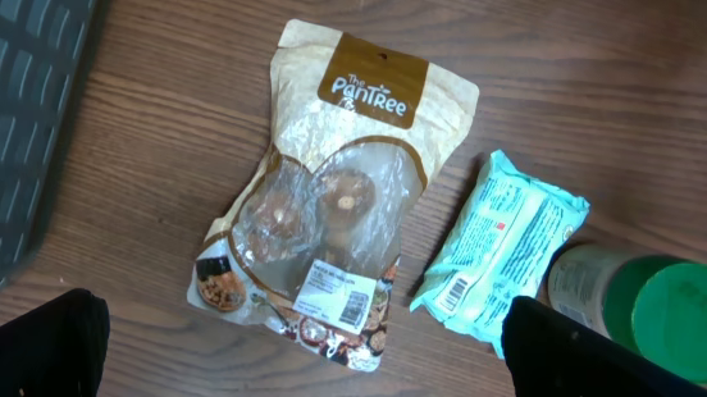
Prompt: From the viewpoint of someone looking out from the camera, is the green-lidded jar seen at [646, 309] on their right or left?
Response: right

Prompt: For a viewer looking at a mirror reflection of this photo, which item sits on the left-hand side, the teal wrapper seen at [505, 250] or the green-lidded jar seen at [646, 309]?
Response: the green-lidded jar

Prompt: Mirror this picture across its horizontal midline: is the teal wrapper seen at [505, 250] now right or left of centre?
Response: right

